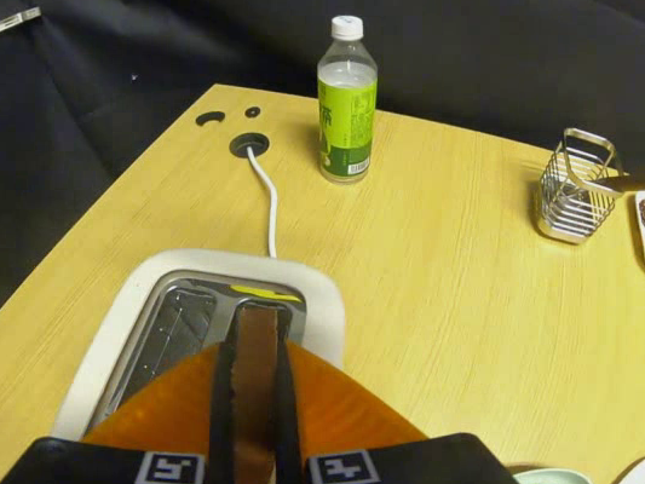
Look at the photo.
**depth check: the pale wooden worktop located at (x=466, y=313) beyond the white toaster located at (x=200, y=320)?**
yes

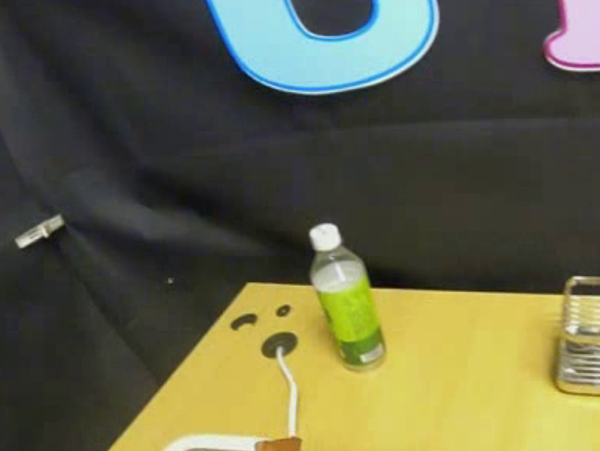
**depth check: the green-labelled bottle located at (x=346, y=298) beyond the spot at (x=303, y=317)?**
no

